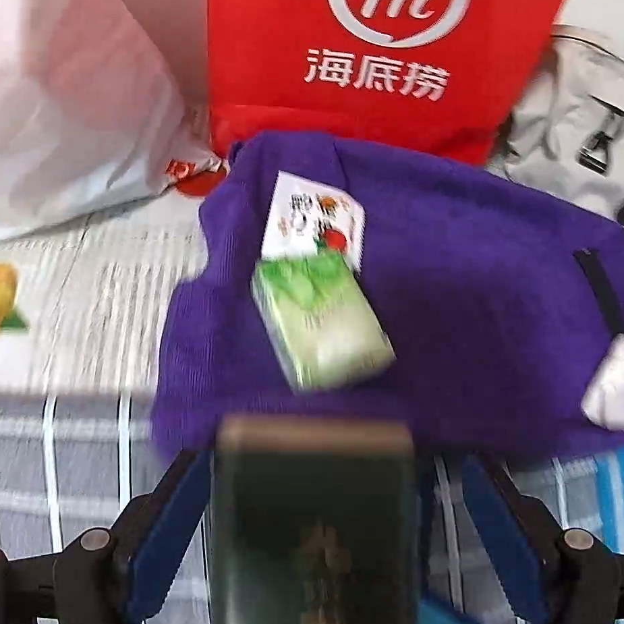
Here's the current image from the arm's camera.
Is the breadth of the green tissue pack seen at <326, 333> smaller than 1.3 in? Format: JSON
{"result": false}

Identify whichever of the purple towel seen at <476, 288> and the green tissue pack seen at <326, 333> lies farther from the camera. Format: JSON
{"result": "purple towel"}

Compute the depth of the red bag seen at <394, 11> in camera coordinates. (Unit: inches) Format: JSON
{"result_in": 7.4}

